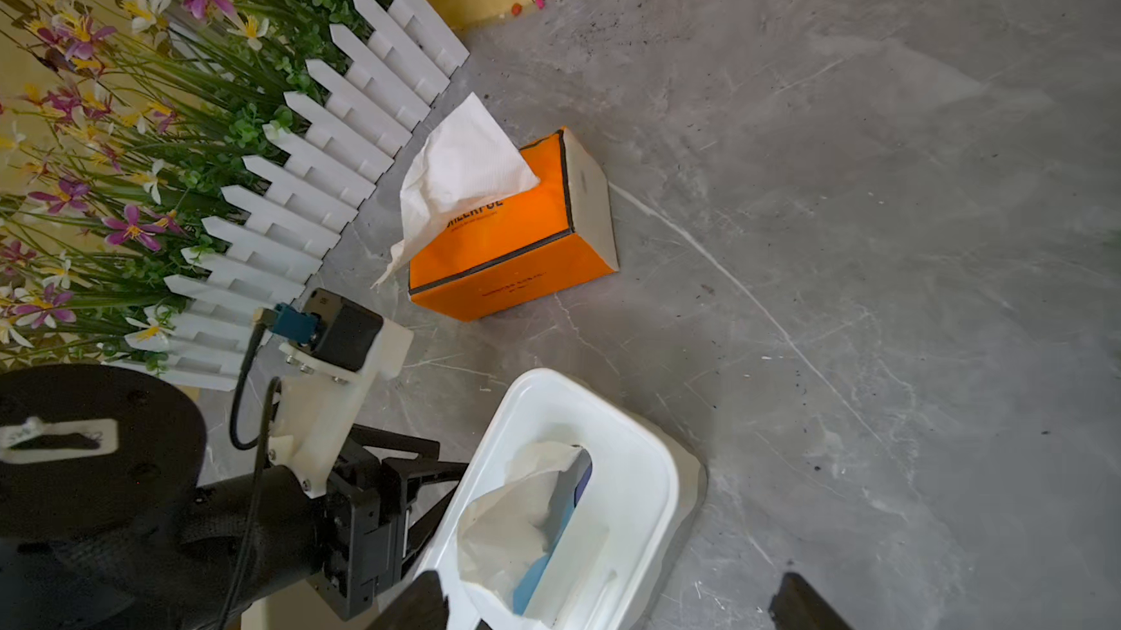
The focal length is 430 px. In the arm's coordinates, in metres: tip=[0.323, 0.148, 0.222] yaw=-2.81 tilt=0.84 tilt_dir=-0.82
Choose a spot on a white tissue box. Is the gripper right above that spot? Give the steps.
White tissue box: pixel (645, 493)
Going straight down, the gripper lands at: (740, 521)
Error right in the image ≈ -0.037 m
Error up in the image ≈ 0.017 m
Image right, in the arm's axes = (cos(yaw), sin(yaw)) = (cos(-2.81), sin(-2.81)) = (-0.946, -0.326)
Image up, in the arm's axes = (-sin(yaw), cos(yaw)) = (0.326, -0.946)
Move = error right · image right + error up · image up = -0.037 · (-0.946, -0.326) + 0.017 · (0.326, -0.946) = (0.041, -0.004) m
Target = tip + move = (0.323, 0.148) + (0.041, -0.004) = (0.364, 0.144) m
Length of the move = √(0.041² + (-0.004)²) = 0.041 m
Lined up (within 0.02 m)? 0.041 ≥ 0.02, so no
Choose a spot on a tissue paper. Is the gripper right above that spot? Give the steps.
Tissue paper: pixel (505, 526)
Going straight down, the gripper lands at: (740, 521)
Error right in the image ≈ -0.105 m
Error up in the image ≈ 0.000 m
Image right, in the arm's axes = (cos(yaw), sin(yaw)) = (cos(-2.81), sin(-2.81)) = (-0.946, -0.326)
Image up, in the arm's axes = (-sin(yaw), cos(yaw)) = (0.326, -0.946)
Move = error right · image right + error up · image up = -0.105 · (-0.946, -0.326) + 0.000 · (0.326, -0.946) = (0.099, 0.034) m
Target = tip + move = (0.323, 0.148) + (0.099, 0.034) = (0.422, 0.182) m
Length of the move = √(0.099² + 0.034²) = 0.105 m
Lined up (within 0.02 m)? 0.105 ≥ 0.02, so no
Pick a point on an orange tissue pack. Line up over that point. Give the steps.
Orange tissue pack: pixel (505, 252)
Going straight down, the gripper lands at: (740, 521)
Error right in the image ≈ -0.142 m
Error up in the image ≈ 0.172 m
Image right, in the arm's axes = (cos(yaw), sin(yaw)) = (cos(-2.81), sin(-2.81)) = (-0.946, -0.326)
Image up, in the arm's axes = (-sin(yaw), cos(yaw)) = (0.326, -0.946)
Move = error right · image right + error up · image up = -0.142 · (-0.946, -0.326) + 0.172 · (0.326, -0.946) = (0.190, -0.116) m
Target = tip + move = (0.323, 0.148) + (0.190, -0.116) = (0.513, 0.032) m
Length of the move = √(0.190² + (-0.116)²) = 0.223 m
Already lined up (within 0.02 m)? 0.223 ≥ 0.02, so no
